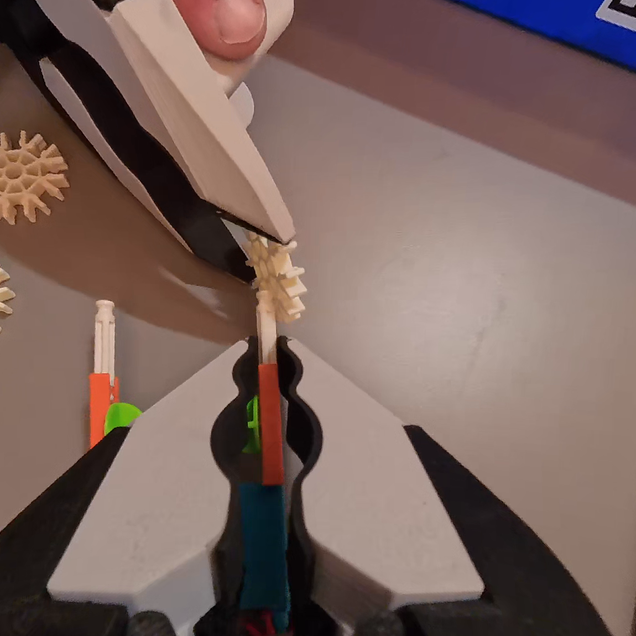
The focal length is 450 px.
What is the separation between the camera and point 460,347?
173mm

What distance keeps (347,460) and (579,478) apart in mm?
118

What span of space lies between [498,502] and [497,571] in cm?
1.4

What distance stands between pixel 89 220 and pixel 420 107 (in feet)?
0.48

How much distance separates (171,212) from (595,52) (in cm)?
19.8

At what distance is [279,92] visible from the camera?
20.6 cm

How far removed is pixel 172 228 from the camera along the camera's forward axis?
16.0 centimetres

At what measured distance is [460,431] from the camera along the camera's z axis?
0.16 metres

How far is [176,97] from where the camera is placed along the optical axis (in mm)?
113

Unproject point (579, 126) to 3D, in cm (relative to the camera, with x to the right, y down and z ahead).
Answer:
(10.7, -7.7, 21.7)

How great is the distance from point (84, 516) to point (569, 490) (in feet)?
0.52

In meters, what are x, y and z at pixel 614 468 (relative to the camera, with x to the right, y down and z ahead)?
(0.103, 0.055, 0.163)

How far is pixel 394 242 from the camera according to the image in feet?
0.61

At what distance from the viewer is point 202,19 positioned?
0.387 ft

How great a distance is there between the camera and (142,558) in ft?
0.20

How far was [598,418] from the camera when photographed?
169mm

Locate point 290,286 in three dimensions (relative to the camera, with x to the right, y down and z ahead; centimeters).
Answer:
(-1.0, -0.9, 14.3)
